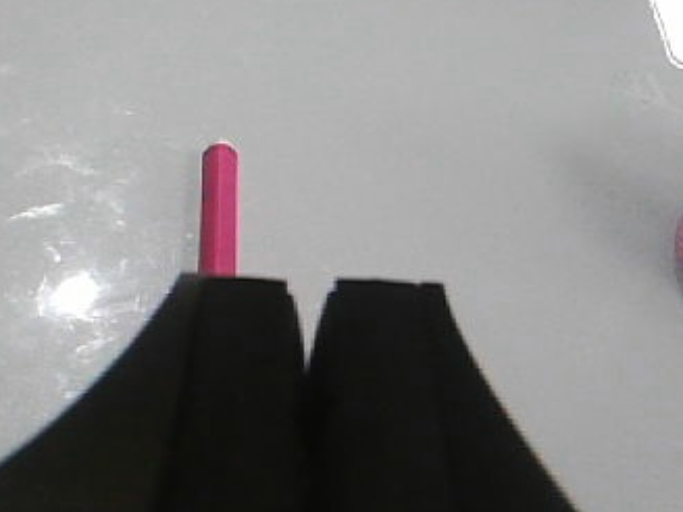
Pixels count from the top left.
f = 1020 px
Is it the case that point (80, 57) is closer to the camera than point (588, 494)? Answer yes or no.
Answer: no
Based on this photo, what's the distance between point (80, 57) and point (51, 150)?
Answer: 2.3 inches
Does point (677, 78) appear deeper in the image than point (132, 246)? Answer yes or no.
Answer: yes
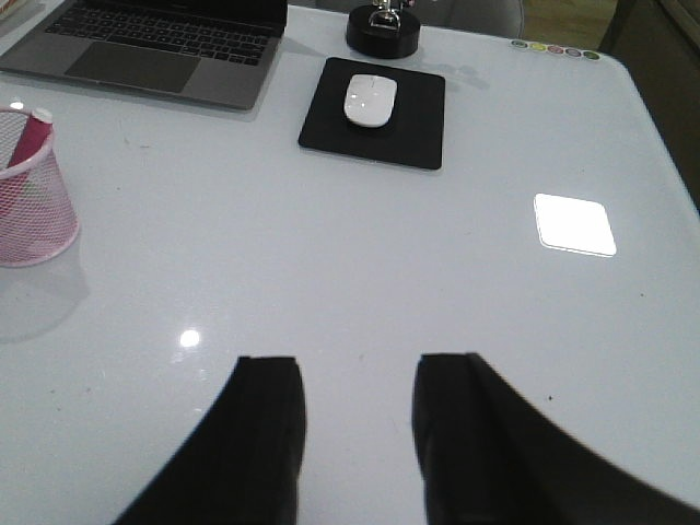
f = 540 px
Is it the case that point (401, 125) is closer to the camera than point (275, 25)? Answer yes or no.
Answer: yes
Based on this photo, what's the distance between point (46, 292) and point (401, 125)?
Answer: 16.4 inches
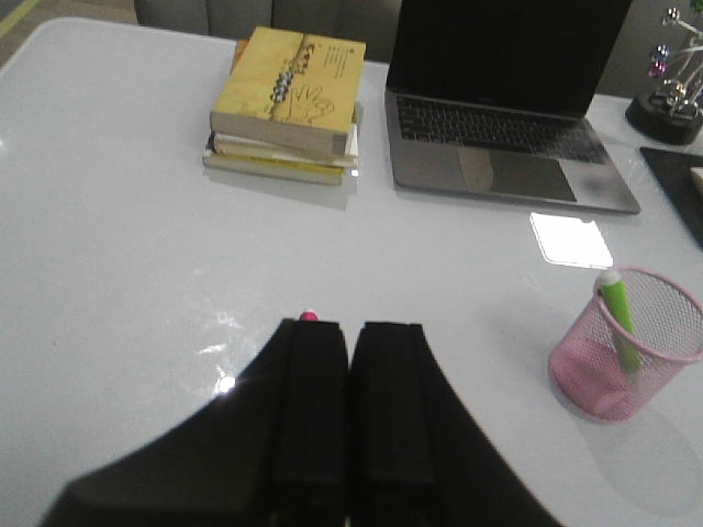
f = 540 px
Is it the case that point (97, 428) is closer to the camera than point (13, 118)? Answer yes or no.
Answer: yes
Based on this photo, what's the distance between point (512, 44) and point (261, 406)?
Answer: 29.5 inches
